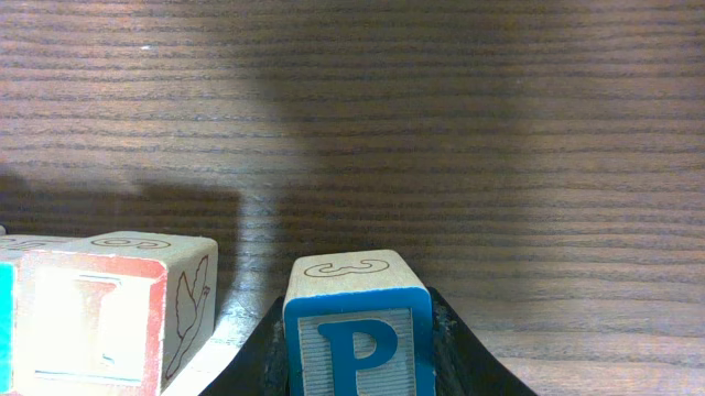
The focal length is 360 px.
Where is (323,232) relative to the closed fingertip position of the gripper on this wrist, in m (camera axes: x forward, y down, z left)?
(0.007, -0.024, 0.007)

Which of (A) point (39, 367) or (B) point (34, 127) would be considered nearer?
(A) point (39, 367)

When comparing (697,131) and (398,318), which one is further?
(697,131)

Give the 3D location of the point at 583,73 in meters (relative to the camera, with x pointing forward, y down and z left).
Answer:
(0.102, -0.035, -0.067)

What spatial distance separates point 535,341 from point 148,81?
0.134 meters

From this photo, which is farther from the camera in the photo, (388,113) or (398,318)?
(388,113)

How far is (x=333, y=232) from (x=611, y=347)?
88 millimetres

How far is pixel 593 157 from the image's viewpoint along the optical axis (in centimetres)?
10.2

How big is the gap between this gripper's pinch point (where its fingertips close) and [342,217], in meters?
0.030

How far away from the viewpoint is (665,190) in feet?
0.337

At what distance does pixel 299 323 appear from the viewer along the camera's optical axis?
7.1cm

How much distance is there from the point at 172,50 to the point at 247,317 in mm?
79

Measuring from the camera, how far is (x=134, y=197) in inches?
4.00

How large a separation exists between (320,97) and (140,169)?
5.5 cm

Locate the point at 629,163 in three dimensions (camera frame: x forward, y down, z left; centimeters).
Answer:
(10.2, -1.0, -8.1)

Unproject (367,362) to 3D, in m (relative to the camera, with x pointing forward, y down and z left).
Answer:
(0.072, 0.034, -0.004)

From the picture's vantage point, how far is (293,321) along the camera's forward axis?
0.232 ft

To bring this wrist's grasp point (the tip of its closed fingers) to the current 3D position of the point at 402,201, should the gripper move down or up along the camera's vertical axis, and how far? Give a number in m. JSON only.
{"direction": "up", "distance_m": 0.033}

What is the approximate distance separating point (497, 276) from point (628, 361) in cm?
4.7

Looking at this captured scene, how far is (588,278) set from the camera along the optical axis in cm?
10.3

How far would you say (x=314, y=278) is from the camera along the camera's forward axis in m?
0.081

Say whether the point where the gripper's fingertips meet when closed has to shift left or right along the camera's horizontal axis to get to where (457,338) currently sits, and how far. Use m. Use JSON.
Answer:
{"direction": "right", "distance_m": 0.020}

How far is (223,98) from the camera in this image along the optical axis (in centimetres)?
10.1

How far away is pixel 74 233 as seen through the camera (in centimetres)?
10.2

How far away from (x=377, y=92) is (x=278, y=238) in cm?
5.0
